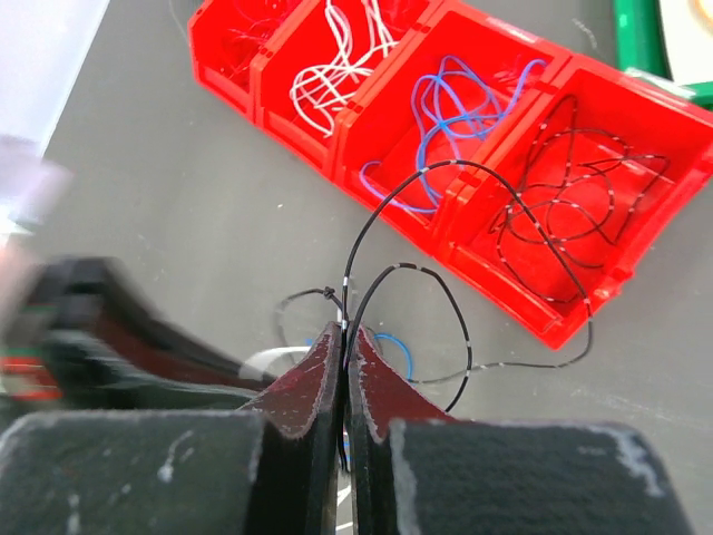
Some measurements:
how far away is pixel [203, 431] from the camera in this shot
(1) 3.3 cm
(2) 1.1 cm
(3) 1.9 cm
(1) 3.3 cm
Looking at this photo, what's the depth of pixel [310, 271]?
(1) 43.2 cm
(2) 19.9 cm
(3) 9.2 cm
(1) 43.2 cm
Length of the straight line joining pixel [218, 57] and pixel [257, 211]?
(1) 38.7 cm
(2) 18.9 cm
(2) 18.9 cm
